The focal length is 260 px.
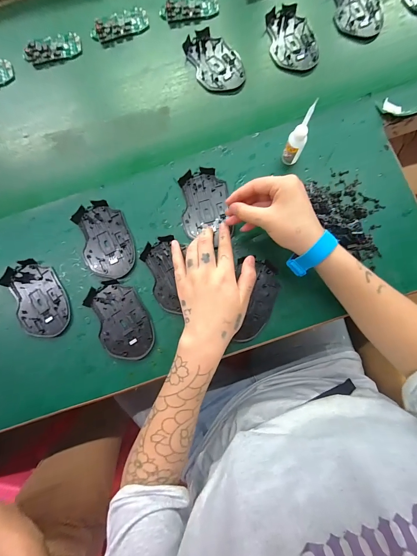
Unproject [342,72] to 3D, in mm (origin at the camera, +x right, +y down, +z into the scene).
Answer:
(210, -320, 415)

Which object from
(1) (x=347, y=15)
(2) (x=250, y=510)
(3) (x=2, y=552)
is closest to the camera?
(2) (x=250, y=510)

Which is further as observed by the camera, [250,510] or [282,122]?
[282,122]

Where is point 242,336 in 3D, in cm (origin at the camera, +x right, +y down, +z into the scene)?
(4.6, 8.1, 36.1)

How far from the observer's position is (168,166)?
413 millimetres

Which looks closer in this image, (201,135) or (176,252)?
(176,252)

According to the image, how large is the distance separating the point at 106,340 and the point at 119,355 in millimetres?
30

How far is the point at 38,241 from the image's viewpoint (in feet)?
1.325

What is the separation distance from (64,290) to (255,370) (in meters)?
0.355

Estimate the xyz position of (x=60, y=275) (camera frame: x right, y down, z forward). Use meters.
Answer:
(-0.218, -0.003, 0.393)

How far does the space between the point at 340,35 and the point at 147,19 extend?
1.059 ft

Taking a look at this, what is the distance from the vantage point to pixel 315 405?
1.230 feet

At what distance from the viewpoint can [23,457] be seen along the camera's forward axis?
2.361ft

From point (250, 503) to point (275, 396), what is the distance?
20.4cm

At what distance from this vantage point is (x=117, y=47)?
464 mm

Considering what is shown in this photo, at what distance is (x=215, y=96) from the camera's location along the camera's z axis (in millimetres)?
430

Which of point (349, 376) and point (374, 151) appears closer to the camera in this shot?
point (374, 151)

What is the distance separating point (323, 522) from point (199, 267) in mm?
258

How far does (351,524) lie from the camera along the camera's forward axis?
18.5 centimetres

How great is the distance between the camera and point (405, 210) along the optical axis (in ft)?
1.234

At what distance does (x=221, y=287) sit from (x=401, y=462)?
226 mm

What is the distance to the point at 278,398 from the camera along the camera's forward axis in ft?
1.356

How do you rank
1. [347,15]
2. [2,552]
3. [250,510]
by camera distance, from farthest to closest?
[347,15]
[2,552]
[250,510]
